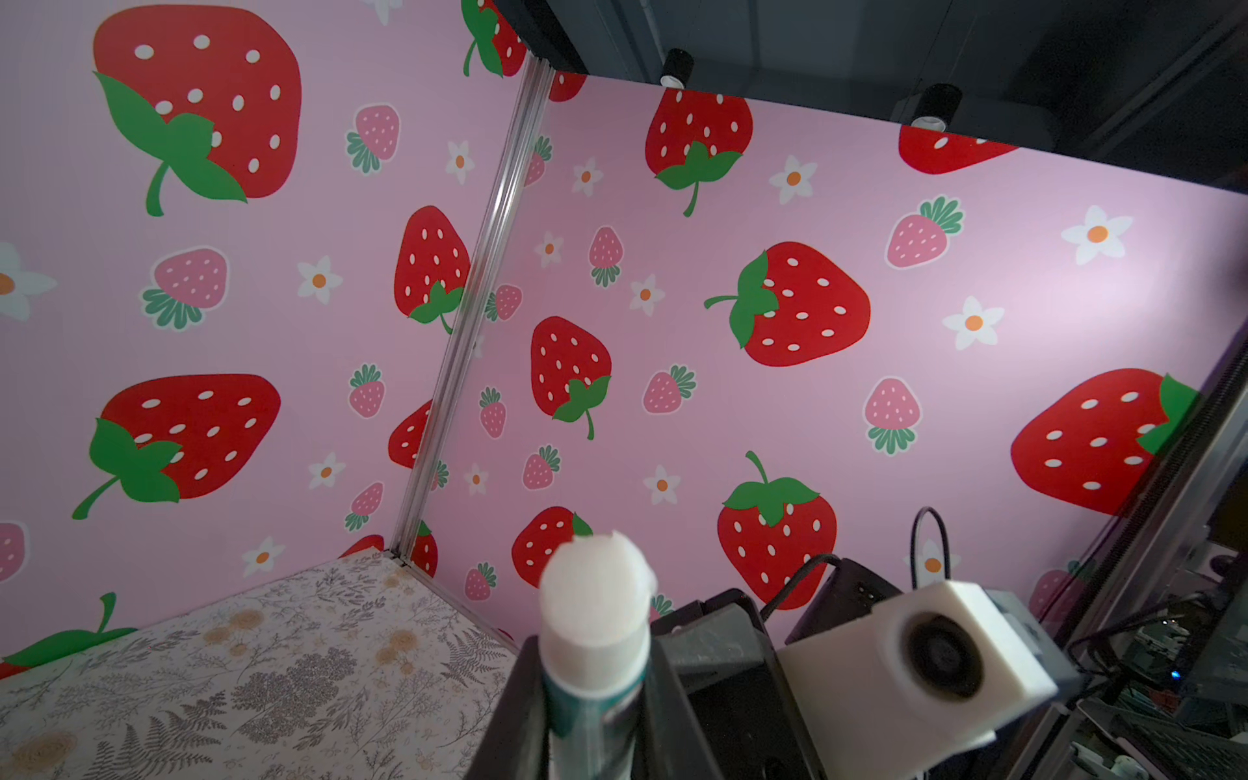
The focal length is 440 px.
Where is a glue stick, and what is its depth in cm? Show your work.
Position in the image: (595, 591)
Opposite edges: (539, 655), (648, 656)
Span in pixels = sqrt((648 - 539)^2 + (656 - 655)^2) = 109 px
True span: about 1.6 cm
Distance = focal length * true span / span in pixels = 440 * 1.6 / 109 = 6.5 cm
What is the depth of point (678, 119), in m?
0.70
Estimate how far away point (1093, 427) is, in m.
0.52
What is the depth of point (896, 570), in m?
0.60
